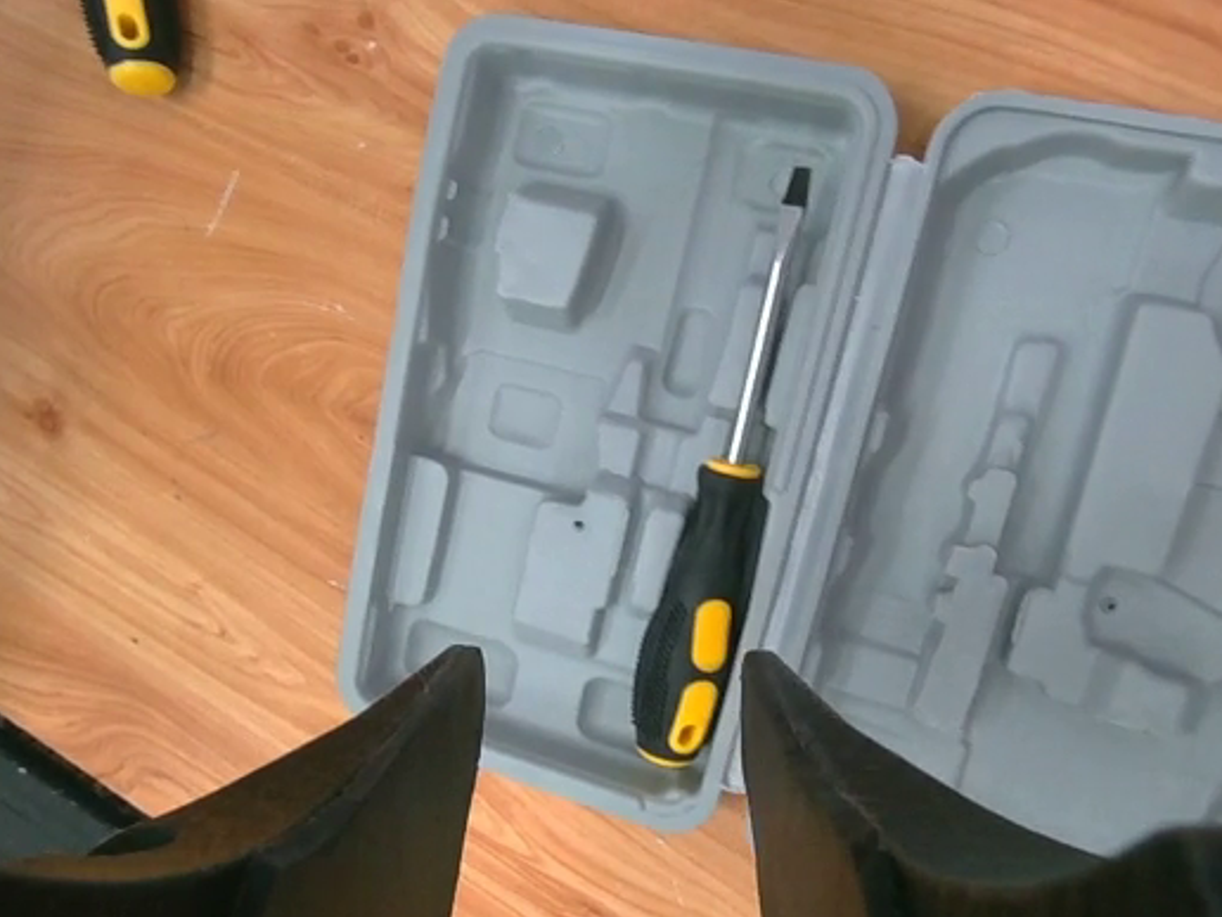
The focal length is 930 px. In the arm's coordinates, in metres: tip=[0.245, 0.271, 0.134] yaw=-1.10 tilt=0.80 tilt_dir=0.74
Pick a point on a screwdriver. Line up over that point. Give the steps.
Screwdriver: at (143, 31)
Spot straight below the gripper: (719, 592)
Offset right in the picture ≈ -0.174 m
Offset up in the picture ≈ 0.159 m
Picture right, in the arm's axes = (cos(yaw), sin(yaw)) = (cos(-1.10), sin(-1.10)) = (0.454, -0.891)
Picture up, in the arm's axes = (-sin(yaw), cos(yaw)) = (0.891, 0.454)
Move = offset right × picture right + offset up × picture up = -0.174 × (0.454, -0.891) + 0.159 × (0.891, 0.454) = (0.063, 0.227) m
New position = tip + move = (0.245, 0.271) + (0.063, 0.227) = (0.308, 0.498) m
Distance to move = √(0.063² + 0.227²) = 0.236 m
Lined up before the move (within 0.02 m)? 0.236 ≥ 0.02, so no
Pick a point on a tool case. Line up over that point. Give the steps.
Tool case: at (1090, 489)
Spot straight below the gripper: (719, 592)
Offset right in the picture ≈ 0.089 m
Offset up in the picture ≈ 0.027 m
Picture right, in the arm's axes = (cos(yaw), sin(yaw)) = (cos(-1.10), sin(-1.10)) = (0.454, -0.891)
Picture up, in the arm's axes = (-sin(yaw), cos(yaw)) = (0.891, 0.454)
Move = offset right × picture right + offset up × picture up = 0.089 × (0.454, -0.891) + 0.027 × (0.891, 0.454) = (0.064, -0.067) m
New position = tip + move = (0.245, 0.271) + (0.064, -0.067) = (0.309, 0.204) m
Distance to move = √(0.064² + (-0.067)²) = 0.093 m
Lined up before the move (within 0.02 m)? 0.093 ≥ 0.02, so no
